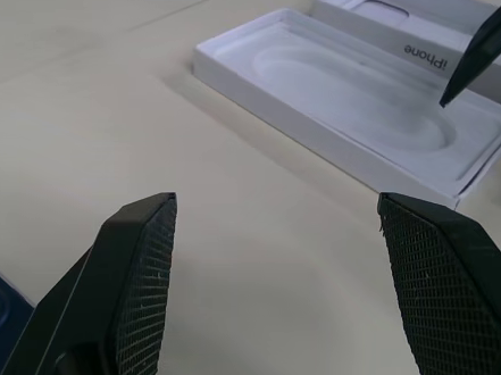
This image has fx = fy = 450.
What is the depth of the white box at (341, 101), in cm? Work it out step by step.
Actual size ≈ 17.2 cm
Opposite edges: (212, 40), (487, 170)
Apparent size = √((487 − 212)² + (170 − 40)²) = 304 px
Depth = focal length × actual size ÷ apparent size = 450 × 17.2 ÷ 304 = 25.5 cm
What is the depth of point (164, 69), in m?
0.270
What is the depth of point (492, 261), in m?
0.067
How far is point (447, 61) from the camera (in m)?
0.281
